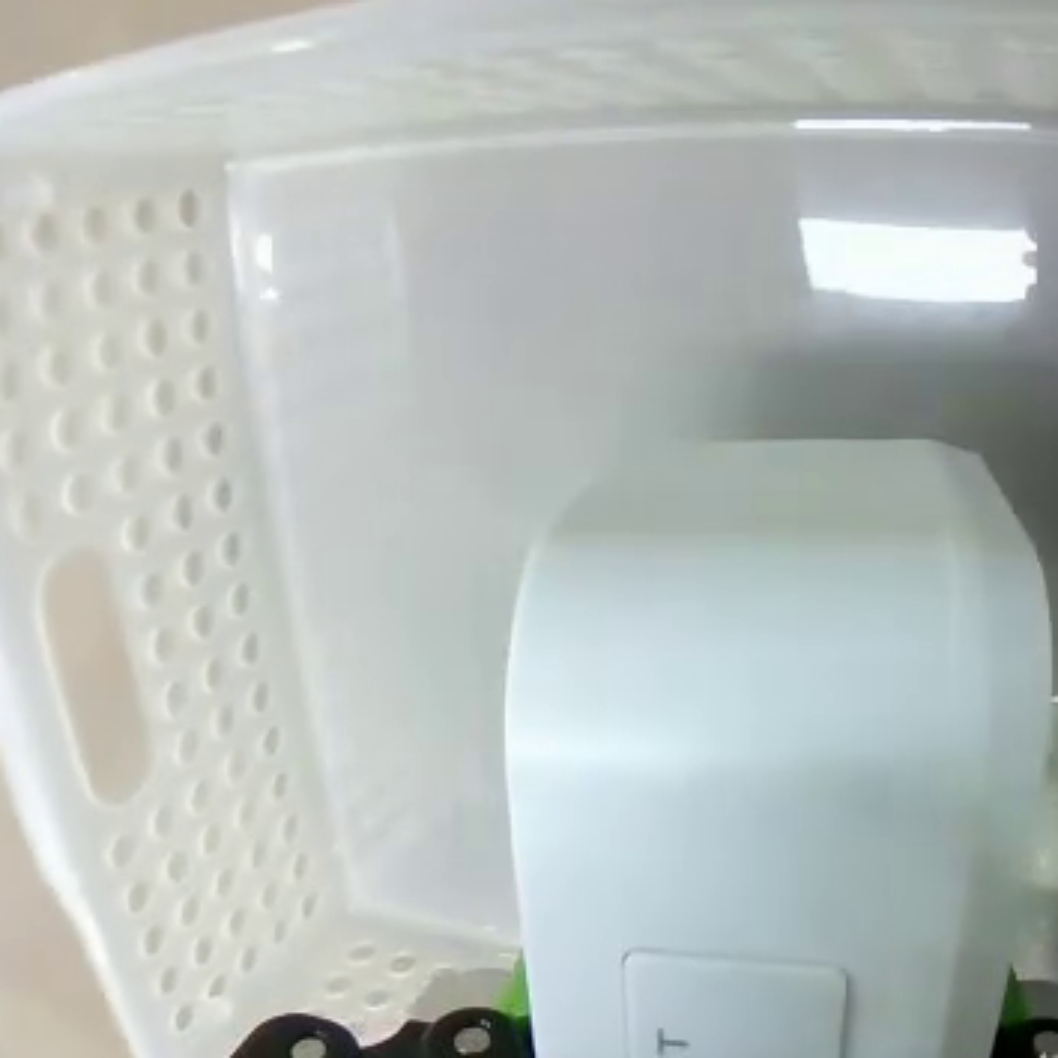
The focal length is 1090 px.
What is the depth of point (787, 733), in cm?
8.0
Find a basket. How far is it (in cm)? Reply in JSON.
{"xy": [79, 443], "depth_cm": 17.2}
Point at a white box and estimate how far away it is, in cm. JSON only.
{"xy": [763, 745], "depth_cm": 8.0}
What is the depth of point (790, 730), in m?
0.080
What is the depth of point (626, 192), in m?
0.174
